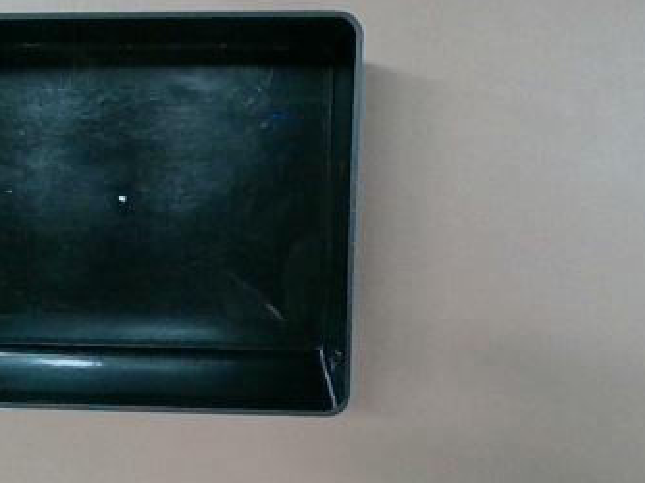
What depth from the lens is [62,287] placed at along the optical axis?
545mm

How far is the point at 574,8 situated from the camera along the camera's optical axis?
1.742ft

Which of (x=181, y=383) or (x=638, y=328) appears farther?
(x=638, y=328)

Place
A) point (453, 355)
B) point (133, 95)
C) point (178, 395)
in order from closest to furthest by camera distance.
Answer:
point (178, 395) < point (133, 95) < point (453, 355)

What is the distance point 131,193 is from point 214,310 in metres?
0.11

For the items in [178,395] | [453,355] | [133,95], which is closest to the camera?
[178,395]

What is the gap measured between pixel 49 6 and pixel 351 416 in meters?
0.37

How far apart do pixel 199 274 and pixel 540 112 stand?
26.8 cm

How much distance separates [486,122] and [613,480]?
0.29 metres

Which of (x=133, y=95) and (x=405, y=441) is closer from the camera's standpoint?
(x=133, y=95)

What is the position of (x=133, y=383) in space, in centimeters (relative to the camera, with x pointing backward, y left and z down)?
(-49.0, 12.8, 9.6)

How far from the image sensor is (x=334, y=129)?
53.2 centimetres

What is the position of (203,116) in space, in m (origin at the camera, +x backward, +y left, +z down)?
(-0.530, 0.086, -0.089)

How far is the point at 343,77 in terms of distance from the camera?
1.593 ft

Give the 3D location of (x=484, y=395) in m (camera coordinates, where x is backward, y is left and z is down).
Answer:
(-0.573, -0.121, 0.117)

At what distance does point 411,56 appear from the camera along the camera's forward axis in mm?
531

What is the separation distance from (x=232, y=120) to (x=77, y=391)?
21.6 centimetres

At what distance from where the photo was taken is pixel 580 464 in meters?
0.58

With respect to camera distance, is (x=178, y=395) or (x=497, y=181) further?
(x=497, y=181)

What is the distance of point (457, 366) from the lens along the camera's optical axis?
0.57 meters

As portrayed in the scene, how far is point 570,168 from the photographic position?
21.58 inches

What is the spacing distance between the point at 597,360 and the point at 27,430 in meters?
0.44

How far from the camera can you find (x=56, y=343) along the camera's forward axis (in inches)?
21.68
